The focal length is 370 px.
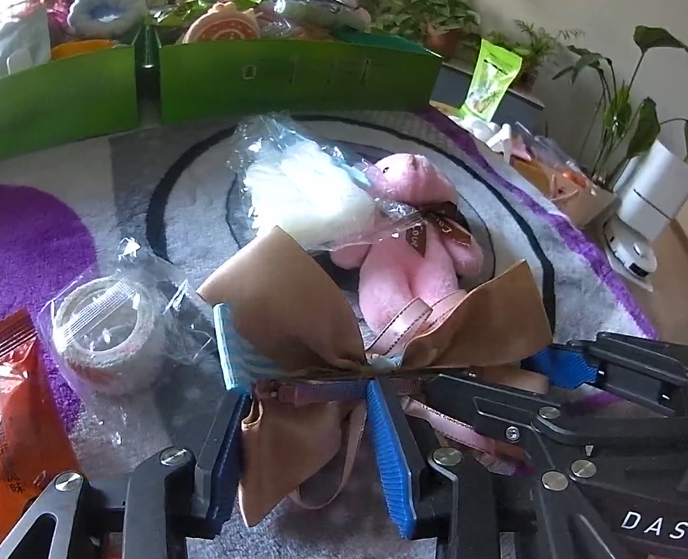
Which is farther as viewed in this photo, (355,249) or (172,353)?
(355,249)

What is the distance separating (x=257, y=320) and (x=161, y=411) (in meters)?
0.050

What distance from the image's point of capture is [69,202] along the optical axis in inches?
6.79

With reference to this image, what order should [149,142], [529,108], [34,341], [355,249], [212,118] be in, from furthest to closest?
[529,108] → [212,118] → [149,142] → [355,249] → [34,341]

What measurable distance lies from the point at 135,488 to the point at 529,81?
1.658 m

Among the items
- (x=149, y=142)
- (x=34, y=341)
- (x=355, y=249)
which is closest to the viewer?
(x=34, y=341)

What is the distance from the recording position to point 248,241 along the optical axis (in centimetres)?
18.1

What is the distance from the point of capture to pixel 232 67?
0.243 m

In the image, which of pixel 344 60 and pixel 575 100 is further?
pixel 575 100

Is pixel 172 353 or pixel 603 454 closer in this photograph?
pixel 603 454

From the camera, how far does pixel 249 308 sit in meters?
0.116

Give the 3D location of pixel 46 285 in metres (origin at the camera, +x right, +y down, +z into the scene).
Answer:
(-0.141, 0.002, 0.134)

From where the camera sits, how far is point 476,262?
0.566ft

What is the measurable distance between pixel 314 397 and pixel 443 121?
33.6 centimetres

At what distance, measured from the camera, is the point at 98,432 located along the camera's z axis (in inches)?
3.98

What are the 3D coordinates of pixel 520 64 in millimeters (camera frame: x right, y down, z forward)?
(349, -412, 564)

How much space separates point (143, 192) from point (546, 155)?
139.8cm

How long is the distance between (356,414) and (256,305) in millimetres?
51

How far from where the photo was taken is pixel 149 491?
0.059 metres

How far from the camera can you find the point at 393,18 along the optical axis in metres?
1.103

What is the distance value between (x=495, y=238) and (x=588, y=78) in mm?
1590

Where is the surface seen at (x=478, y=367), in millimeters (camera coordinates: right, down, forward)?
(55, 35, 141)

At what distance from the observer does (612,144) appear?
1147 millimetres
